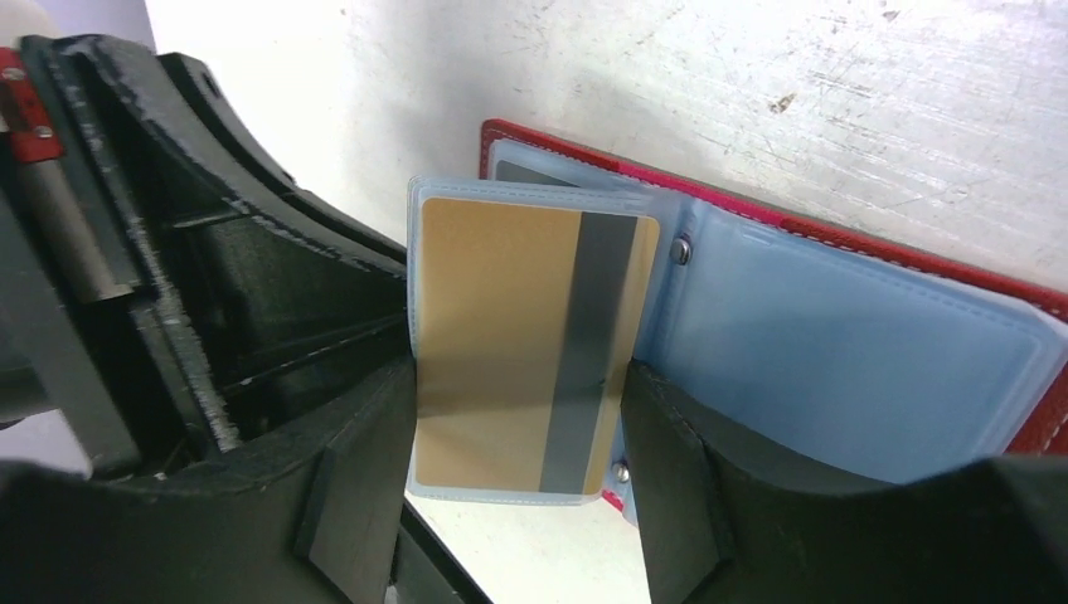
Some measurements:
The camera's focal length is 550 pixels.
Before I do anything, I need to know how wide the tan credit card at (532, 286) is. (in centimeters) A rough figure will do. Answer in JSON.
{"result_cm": 5}

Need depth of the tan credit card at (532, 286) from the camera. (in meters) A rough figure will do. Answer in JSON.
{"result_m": 0.13}

